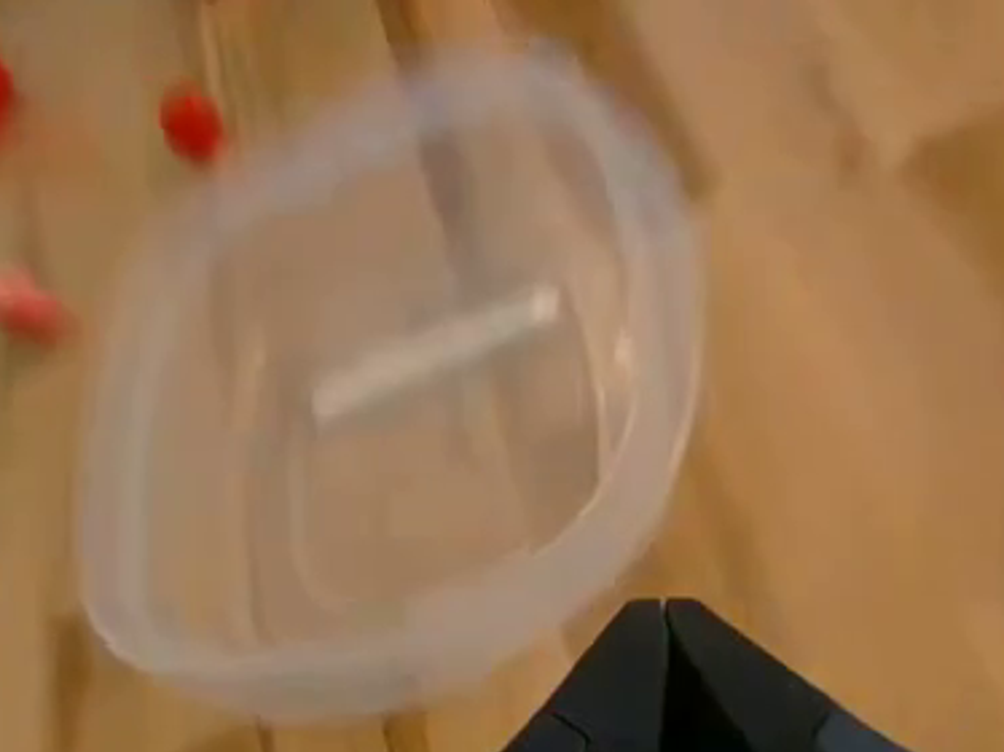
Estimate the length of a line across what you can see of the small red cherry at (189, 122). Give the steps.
Actual size ≈ 2.9 cm
Edge pixels: (165, 98), (218, 151)
Size in pixels = sqrt((218 - 165)^2 + (151 - 98)^2) = 75 px
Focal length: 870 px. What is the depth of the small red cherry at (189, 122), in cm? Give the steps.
Depth = focal length * actual size / size in pixels = 870 * 2.9 / 75 = 33.6 cm
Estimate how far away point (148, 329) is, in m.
0.321
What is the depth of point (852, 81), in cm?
24.0
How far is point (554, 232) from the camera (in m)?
0.260
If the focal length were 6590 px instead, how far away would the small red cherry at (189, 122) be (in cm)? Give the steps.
Depth = focal length * actual size / size in pixels = 6590 * 2.9 / 75 = 254.8 cm
